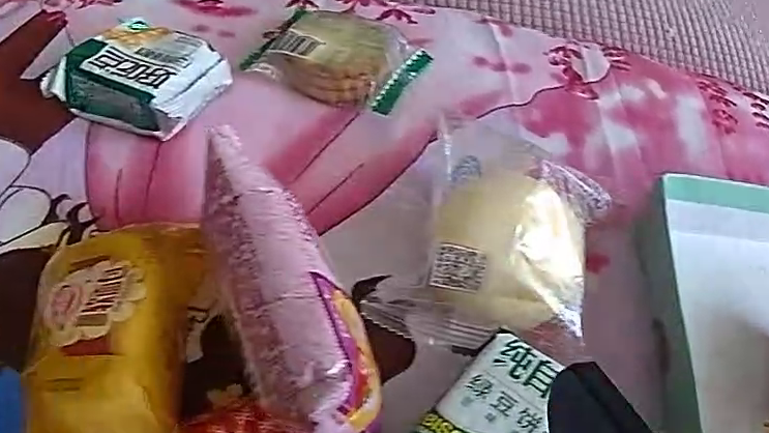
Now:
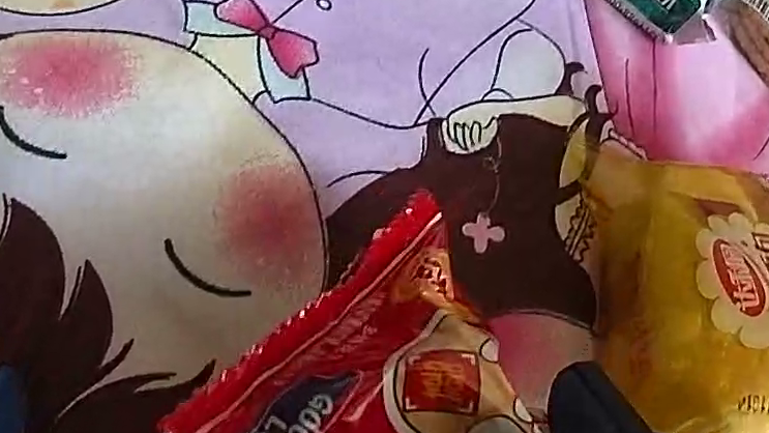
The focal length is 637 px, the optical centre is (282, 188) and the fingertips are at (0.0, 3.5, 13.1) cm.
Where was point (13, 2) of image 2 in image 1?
out of view
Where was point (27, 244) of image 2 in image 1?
out of view
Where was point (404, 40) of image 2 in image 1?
out of view
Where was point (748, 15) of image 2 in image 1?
[289, 58]
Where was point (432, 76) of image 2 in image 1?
out of view
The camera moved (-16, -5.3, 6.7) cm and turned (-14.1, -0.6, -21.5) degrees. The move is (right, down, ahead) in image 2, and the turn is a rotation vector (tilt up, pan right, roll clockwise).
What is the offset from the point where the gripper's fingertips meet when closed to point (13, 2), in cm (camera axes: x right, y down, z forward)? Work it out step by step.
In image 1: out of view, so can't triangulate
Estimated depth ≈ 13.6 cm
Right of the camera ≈ -6.3 cm
Down from the camera ≈ -4.4 cm
Offset = (right, down, depth) − fingertips = (-6.3, -4.4, 13.6) − (0.0, 3.5, 13.1) = (-6.3, -7.9, 0.5) cm
Between the fingers? no
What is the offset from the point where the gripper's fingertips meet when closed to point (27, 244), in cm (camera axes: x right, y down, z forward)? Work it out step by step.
In image 1: out of view, so can't triangulate
Estimated depth ≈ 11.7 cm
Right of the camera ≈ -5.0 cm
Down from the camera ≈ 1.1 cm
Offset = (right, down, depth) − fingertips = (-5.0, 1.1, 11.7) − (0.0, 3.5, 13.1) = (-5.0, -2.4, -1.4) cm
Between the fingers? no
